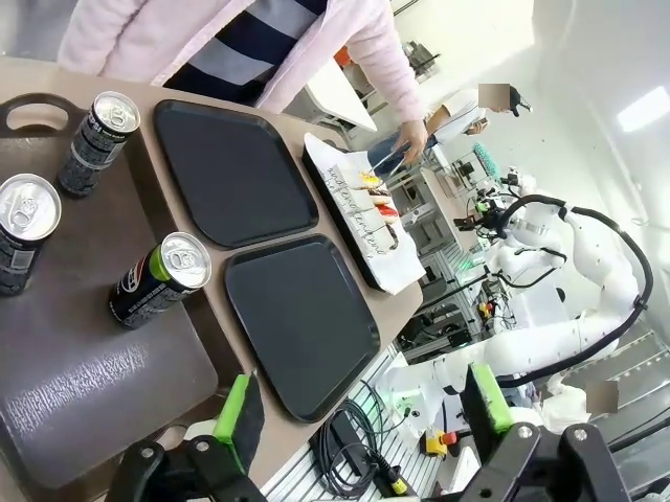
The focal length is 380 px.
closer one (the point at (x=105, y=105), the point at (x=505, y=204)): the point at (x=105, y=105)
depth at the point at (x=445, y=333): 2571 mm
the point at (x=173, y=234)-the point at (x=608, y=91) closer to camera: the point at (x=173, y=234)
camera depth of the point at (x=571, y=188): 3471 mm
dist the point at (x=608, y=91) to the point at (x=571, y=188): 1178 mm
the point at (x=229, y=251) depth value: 524 mm
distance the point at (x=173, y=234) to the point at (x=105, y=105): 142 mm
